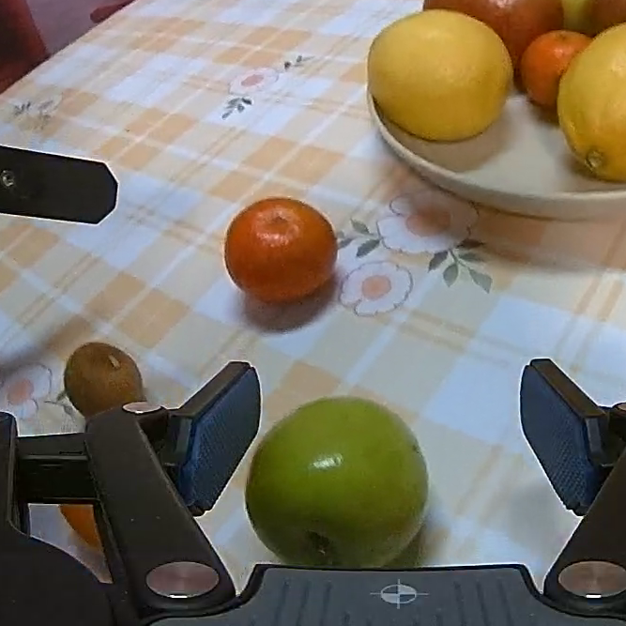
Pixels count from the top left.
**Question:** Which way should the gripper drift, left or right, to steer clear of the kiwi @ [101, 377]?
[A] right
[B] left
**Answer:** [A]

**Question:** After rotating the image 180 degrees, would the kiwi be shown lower than the small orange @ [279, 242]?
[A] yes
[B] no
**Answer:** [B]

**Question:** Is the pixel column number of the beige plate @ [518, 166] higher than that of the image's centre column?
[A] no
[B] yes
**Answer:** [B]

**Question:** If the small orange @ [279, 242] and the kiwi traded places, would the small orange @ [279, 242] end up to the right or left of the kiwi?
[A] right
[B] left
**Answer:** [B]

**Question:** Measuring in pixels up from the bottom edge of the photo, is the small orange @ [279, 242] at a lesser height than the green apple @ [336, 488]?
[A] no
[B] yes
**Answer:** [A]

**Question:** Would pulling the beige plate @ [518, 166] to the right bring it closer to the centre of the photo?
[A] yes
[B] no
**Answer:** [B]

